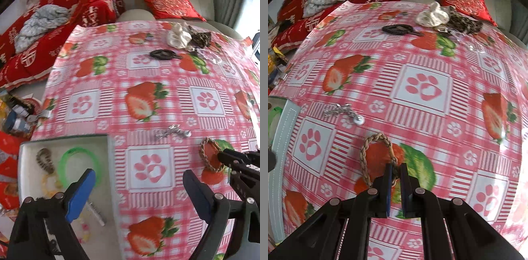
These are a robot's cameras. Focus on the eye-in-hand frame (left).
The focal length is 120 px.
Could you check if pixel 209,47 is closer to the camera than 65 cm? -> Yes.
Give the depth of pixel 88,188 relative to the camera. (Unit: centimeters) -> Somewhere near 9.8 cm.
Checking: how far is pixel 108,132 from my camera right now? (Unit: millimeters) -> About 205 mm.
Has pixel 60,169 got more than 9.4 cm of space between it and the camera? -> Yes.
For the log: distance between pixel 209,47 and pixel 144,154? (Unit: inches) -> That's roughly 15.4 in.
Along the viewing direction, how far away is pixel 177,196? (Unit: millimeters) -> Maybe 157 mm.
